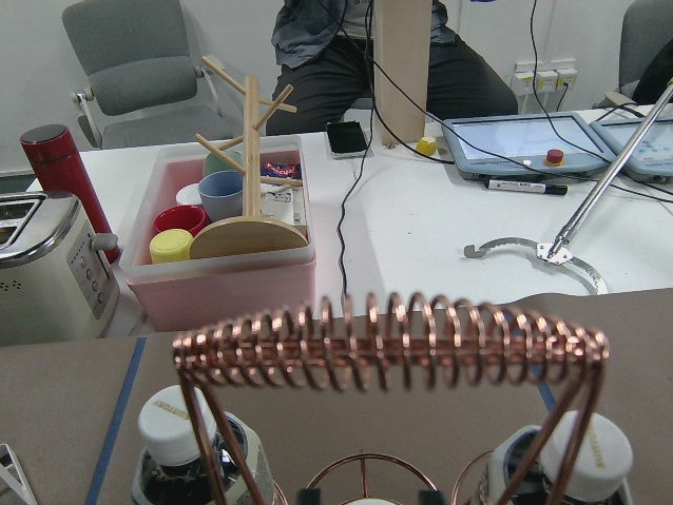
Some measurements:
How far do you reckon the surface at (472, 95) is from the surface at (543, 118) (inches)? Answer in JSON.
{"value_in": 9.1}

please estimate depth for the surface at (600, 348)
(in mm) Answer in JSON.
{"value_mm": 99}

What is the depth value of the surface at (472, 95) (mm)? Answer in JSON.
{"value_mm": 1238}

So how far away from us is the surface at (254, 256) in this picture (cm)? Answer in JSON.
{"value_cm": 60.1}

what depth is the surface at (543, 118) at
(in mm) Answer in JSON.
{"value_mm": 1064}

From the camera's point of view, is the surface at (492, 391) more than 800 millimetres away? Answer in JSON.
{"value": false}

